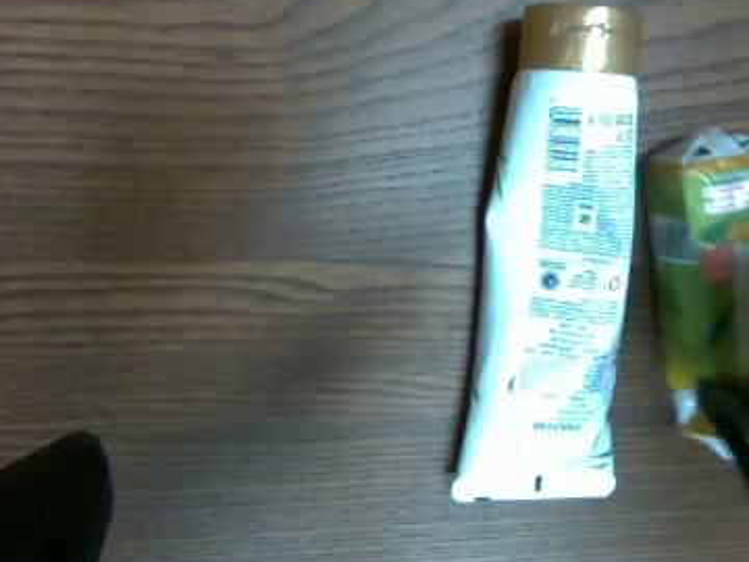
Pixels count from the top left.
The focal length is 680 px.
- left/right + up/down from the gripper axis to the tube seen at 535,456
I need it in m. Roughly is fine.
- Right by 0.04 m, down by 0.14 m.
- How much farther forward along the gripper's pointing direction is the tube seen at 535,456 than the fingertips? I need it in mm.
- 145 mm.
